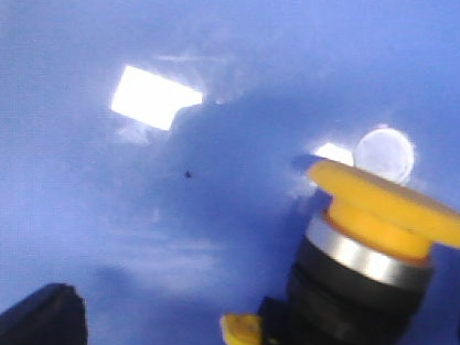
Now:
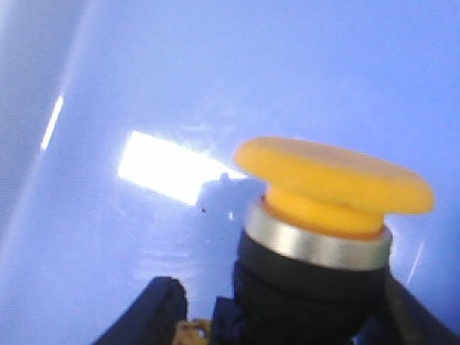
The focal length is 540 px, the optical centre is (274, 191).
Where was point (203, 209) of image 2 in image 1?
[189, 174]
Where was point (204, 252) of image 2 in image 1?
[190, 231]
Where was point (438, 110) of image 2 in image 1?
out of view
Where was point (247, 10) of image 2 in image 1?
out of view
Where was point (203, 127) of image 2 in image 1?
[187, 52]
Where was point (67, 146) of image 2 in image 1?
out of view
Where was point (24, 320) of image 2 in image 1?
out of view
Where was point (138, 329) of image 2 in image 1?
on the gripper
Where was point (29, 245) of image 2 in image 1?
out of view
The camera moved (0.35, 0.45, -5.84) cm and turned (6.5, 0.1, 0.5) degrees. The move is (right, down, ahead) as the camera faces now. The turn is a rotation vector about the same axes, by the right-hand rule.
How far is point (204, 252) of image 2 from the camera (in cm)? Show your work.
Same point in image 1: (190, 231)
Lens distortion: small
Without the rotation = (190, 231) rotated by (-6.5, -0.1, -0.5) degrees = (188, 294)
Parallax in y = 294 − 252 = 42 px
Pixels from centre = 294 − 191 = 103 px
Depth = (focal length × move down − pixels from centre × move ahead) ÷ parallax = (540 × 0.45 − 103 × (-5.84)) ÷ 42 = (243 − (-601.52)) ÷ 42 = 844.52 ÷ 42 = 20.1 cm
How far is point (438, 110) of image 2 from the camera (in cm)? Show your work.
Same point in image 1: out of view, so can't triangulate
Depth ≈ 20.1 cm
